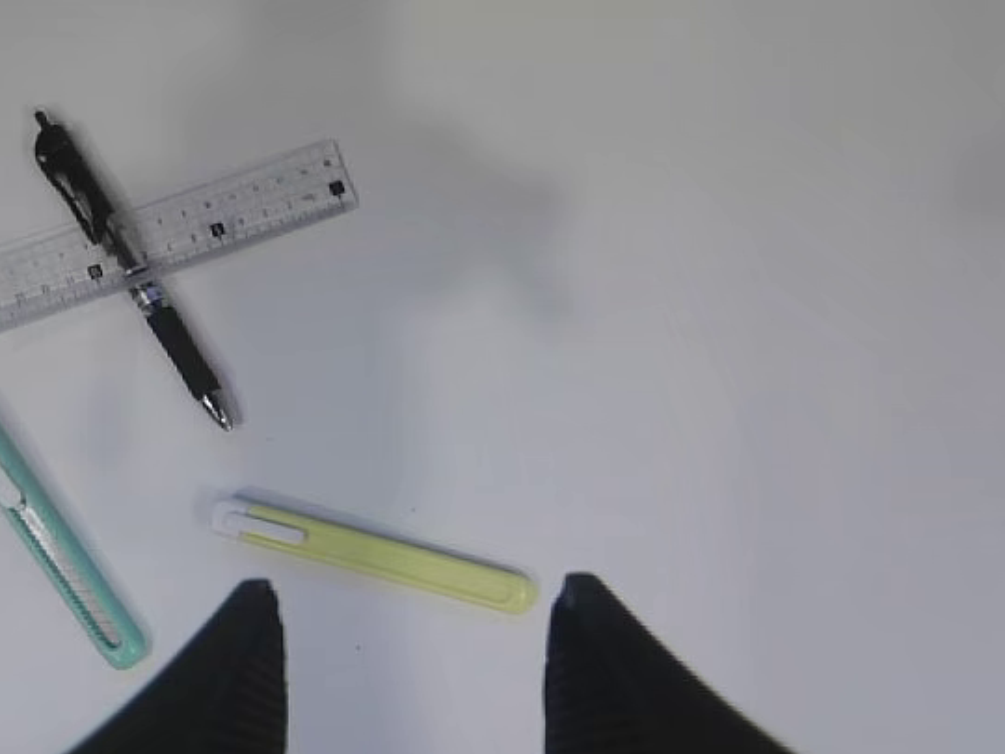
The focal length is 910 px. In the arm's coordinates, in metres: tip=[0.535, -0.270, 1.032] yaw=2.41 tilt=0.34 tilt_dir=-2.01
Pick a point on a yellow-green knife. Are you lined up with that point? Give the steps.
Yellow-green knife: pixel (375, 553)
Spot straight below the gripper: (460, 416)
Gap right in the picture ~ -0.033 m
Gap up in the picture ~ -0.052 m
Picture right, in the arm's axes = (cos(yaw), sin(yaw)) = (cos(2.41), sin(2.41)) = (-0.744, 0.668)
Picture up, in the arm's axes = (-sin(yaw), cos(yaw)) = (-0.668, -0.744)
Move = gap right * picture right + gap up * picture up = -0.033 * (-0.744, 0.668) + (-0.052) * (-0.668, -0.744) = (0.059, 0.017) m
New position = tip + move = (0.535, -0.270) + (0.059, 0.017) = (0.594, -0.253) m
Length of the move = sqrt(0.059**2 + 0.017**2) = 0.061 m
Lined up (within 0.02 m)? 0.061 >= 0.02, so no
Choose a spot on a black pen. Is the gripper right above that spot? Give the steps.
Black pen: pixel (133, 267)
Spot straight below the gripper: (460, 416)
Gap right in the picture ~ -0.129 m
Gap up in the picture ~ 0.058 m
Picture right, in the arm's axes = (cos(yaw), sin(yaw)) = (cos(2.41), sin(2.41)) = (-0.744, 0.668)
Picture up, in the arm's axes = (-sin(yaw), cos(yaw)) = (-0.668, -0.744)
Move = gap right * picture right + gap up * picture up = -0.129 * (-0.744, 0.668) + 0.058 * (-0.668, -0.744) = (0.057, -0.129) m
New position = tip + move = (0.535, -0.270) + (0.057, -0.129) = (0.592, -0.399) m
Length of the move = sqrt(0.057**2 + (-0.129)**2) = 0.141 m
Lined up (within 0.02 m)? 0.141 >= 0.02, so no
